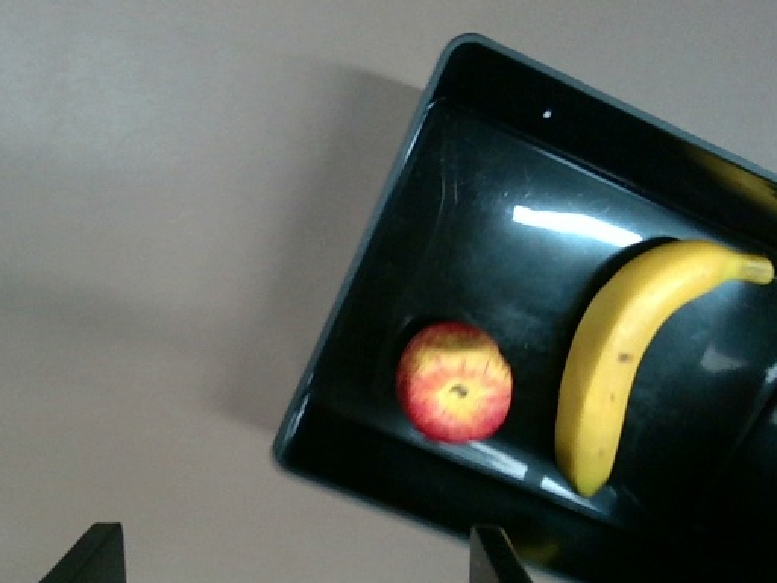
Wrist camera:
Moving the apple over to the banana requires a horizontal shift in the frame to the right.
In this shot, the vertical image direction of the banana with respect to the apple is up.
